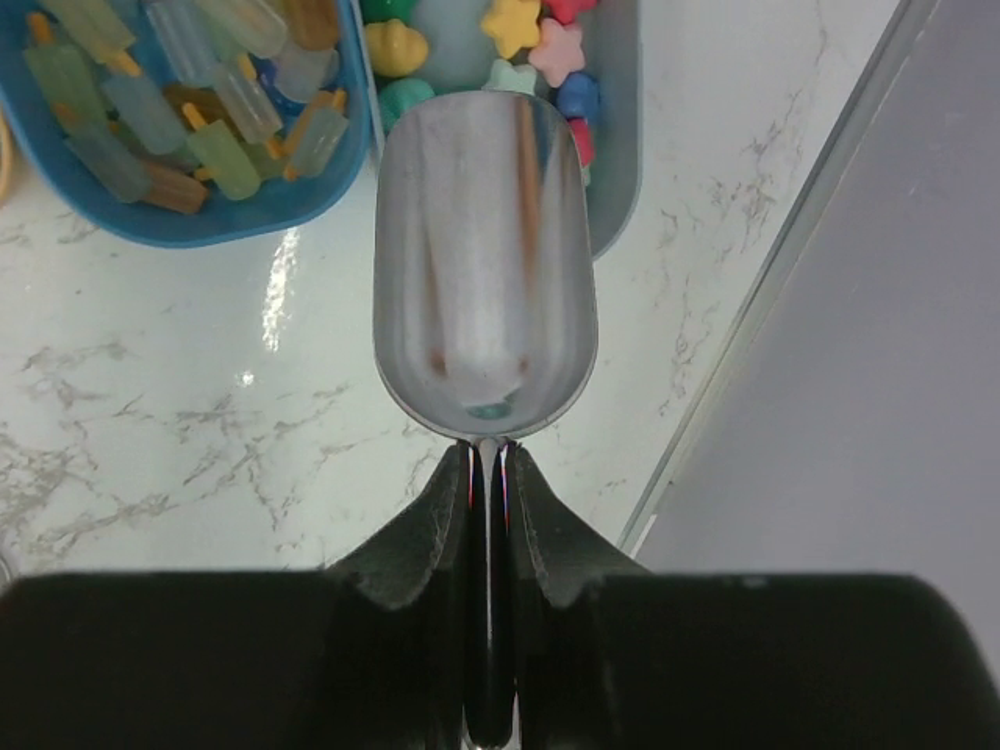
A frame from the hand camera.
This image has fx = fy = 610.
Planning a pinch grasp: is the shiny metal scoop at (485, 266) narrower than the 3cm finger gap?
No
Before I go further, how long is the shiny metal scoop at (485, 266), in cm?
6.3cm or so.
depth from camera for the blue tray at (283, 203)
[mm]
About 224mm from the camera.
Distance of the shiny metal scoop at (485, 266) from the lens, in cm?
It's about 11.3cm away.
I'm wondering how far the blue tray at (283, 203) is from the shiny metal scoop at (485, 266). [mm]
141mm or so.
